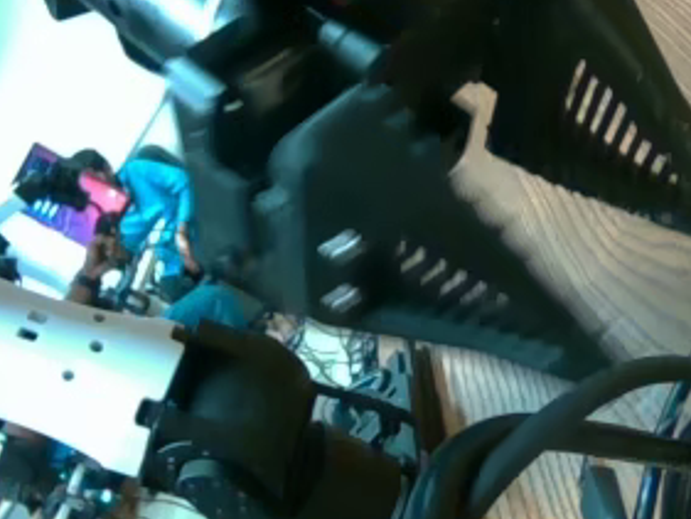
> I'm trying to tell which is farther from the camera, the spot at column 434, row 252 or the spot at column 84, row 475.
spot at column 84, row 475
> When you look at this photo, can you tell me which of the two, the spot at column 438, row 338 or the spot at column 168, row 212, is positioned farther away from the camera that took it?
spot at column 168, row 212
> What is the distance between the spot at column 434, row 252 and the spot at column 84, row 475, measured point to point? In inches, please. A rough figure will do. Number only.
67
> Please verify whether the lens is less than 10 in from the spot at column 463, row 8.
Yes
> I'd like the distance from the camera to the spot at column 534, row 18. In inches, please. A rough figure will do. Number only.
7
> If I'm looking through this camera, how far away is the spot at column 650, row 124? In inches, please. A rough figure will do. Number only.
7
